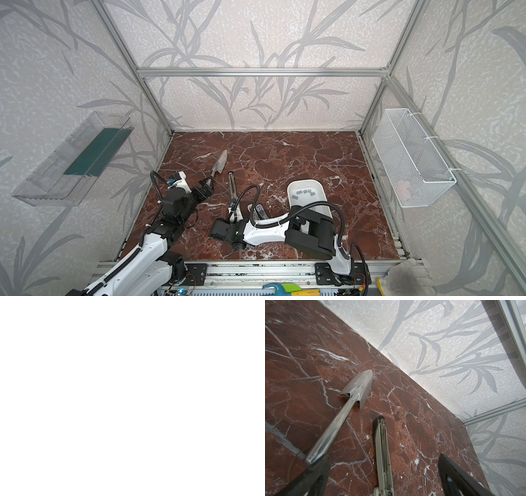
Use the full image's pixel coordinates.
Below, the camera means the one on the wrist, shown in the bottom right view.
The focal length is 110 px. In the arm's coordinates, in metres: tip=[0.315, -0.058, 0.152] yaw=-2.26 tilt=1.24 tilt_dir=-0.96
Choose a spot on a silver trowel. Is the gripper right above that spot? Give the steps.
Silver trowel: pixel (358, 388)
Where the gripper would land: (328, 477)
Gap right in the picture ≈ 0.013 m
Gap up in the picture ≈ 0.170 m
Picture right, in the arm's axes = (cos(yaw), sin(yaw)) = (cos(-2.26), sin(-2.26)) = (-0.636, -0.772)
Picture up, in the arm's axes = (-sin(yaw), cos(yaw)) = (0.772, -0.636)
Move = gap right × picture right + gap up × picture up = 0.013 × (-0.636, -0.772) + 0.170 × (0.772, -0.636) = (0.123, -0.118) m
Target = tip + move = (0.315, -0.058) + (0.123, -0.118) = (0.438, -0.176) m
Distance to move = √(0.123² + (-0.118)²) = 0.170 m
Lined up (within 0.02 m)? 0.170 ≥ 0.02, so no
